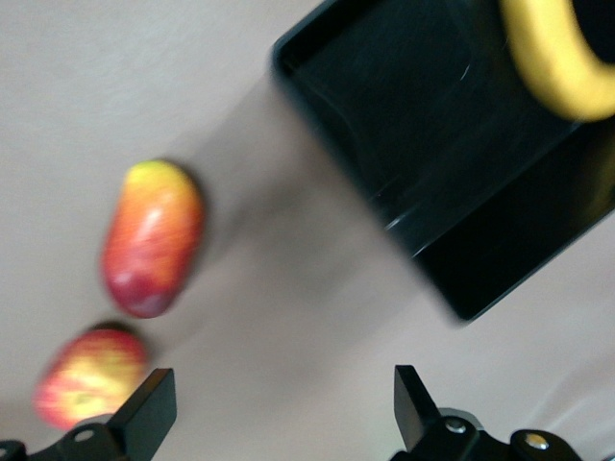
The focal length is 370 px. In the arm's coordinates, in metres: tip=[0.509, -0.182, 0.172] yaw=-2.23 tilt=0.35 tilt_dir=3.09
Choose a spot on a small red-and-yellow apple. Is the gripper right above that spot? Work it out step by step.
Small red-and-yellow apple: pixel (97, 370)
Spot straight below the gripper: (256, 233)
Gap right in the picture ~ -0.130 m
Gap up in the picture ~ -0.078 m
Picture right, in the arm's axes = (cos(yaw), sin(yaw)) = (cos(-2.23), sin(-2.23)) = (-0.612, -0.790)
Picture up, in the arm's axes = (-sin(yaw), cos(yaw)) = (0.790, -0.612)
Move = gap right * picture right + gap up * picture up = -0.130 * (-0.612, -0.790) + (-0.078) * (0.790, -0.612) = (0.018, 0.150) m
New position = tip + move = (0.509, -0.182) + (0.018, 0.150) = (0.527, -0.032) m
Length of the move = sqrt(0.018**2 + 0.150**2) = 0.151 m
Lined up (within 0.02 m)? 0.151 >= 0.02, so no
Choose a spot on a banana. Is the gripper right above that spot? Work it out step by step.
Banana: pixel (560, 69)
Spot straight below the gripper: (256, 233)
Gap right in the picture ~ 0.250 m
Gap up in the picture ~ 0.130 m
Picture right, in the arm's axes = (cos(yaw), sin(yaw)) = (cos(-2.23), sin(-2.23)) = (-0.612, -0.790)
Picture up, in the arm's axes = (-sin(yaw), cos(yaw)) = (0.790, -0.612)
Move = gap right * picture right + gap up * picture up = 0.250 * (-0.612, -0.790) + 0.130 * (0.790, -0.612) = (-0.050, -0.277) m
New position = tip + move = (0.509, -0.182) + (-0.050, -0.277) = (0.459, -0.459) m
Length of the move = sqrt((-0.050)**2 + (-0.277)**2) = 0.281 m
Lined up (within 0.02 m)? 0.281 >= 0.02, so no
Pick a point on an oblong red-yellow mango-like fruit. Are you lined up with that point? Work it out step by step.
Oblong red-yellow mango-like fruit: pixel (157, 226)
Spot straight below the gripper: (256, 233)
Gap right in the picture ~ -0.069 m
Gap up in the picture ~ 0.031 m
Picture right, in the arm's axes = (cos(yaw), sin(yaw)) = (cos(-2.23), sin(-2.23)) = (-0.612, -0.790)
Picture up, in the arm's axes = (-sin(yaw), cos(yaw)) = (0.790, -0.612)
Move = gap right * picture right + gap up * picture up = -0.069 * (-0.612, -0.790) + 0.031 * (0.790, -0.612) = (0.067, 0.036) m
New position = tip + move = (0.509, -0.182) + (0.067, 0.036) = (0.576, -0.146) m
Length of the move = sqrt(0.067**2 + 0.036**2) = 0.076 m
Lined up (within 0.02 m)? 0.076 >= 0.02, so no
